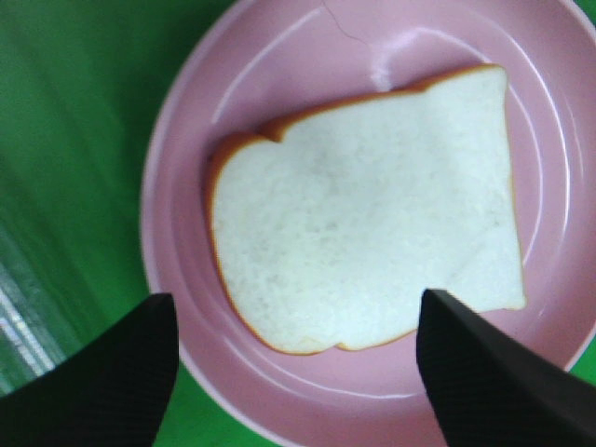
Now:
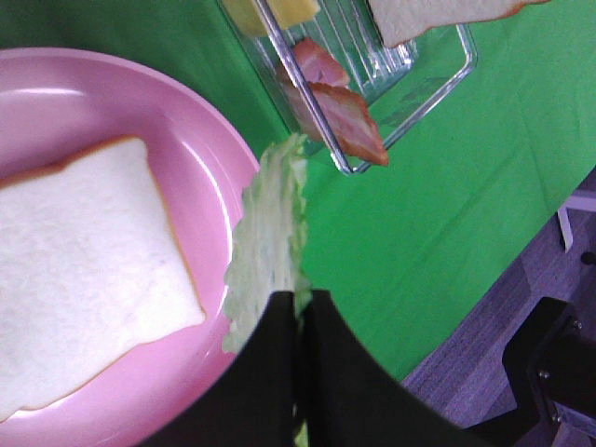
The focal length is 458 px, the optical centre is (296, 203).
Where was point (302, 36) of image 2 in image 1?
out of view
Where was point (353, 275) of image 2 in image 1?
out of view
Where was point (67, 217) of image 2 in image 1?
[418, 147]
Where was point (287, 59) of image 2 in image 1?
out of view
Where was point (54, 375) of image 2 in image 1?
[371, 321]
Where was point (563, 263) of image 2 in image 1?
out of view
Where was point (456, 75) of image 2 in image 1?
out of view
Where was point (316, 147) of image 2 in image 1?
out of view
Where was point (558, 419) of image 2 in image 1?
out of view
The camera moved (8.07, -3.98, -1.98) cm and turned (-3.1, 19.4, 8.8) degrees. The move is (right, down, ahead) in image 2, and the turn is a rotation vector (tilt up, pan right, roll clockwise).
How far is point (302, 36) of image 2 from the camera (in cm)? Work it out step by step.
In image 1: out of view, so can't triangulate
Depth ~ 28.9 cm
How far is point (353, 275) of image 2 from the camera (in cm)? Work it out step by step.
In image 1: out of view, so can't triangulate
Depth ~ 34.0 cm
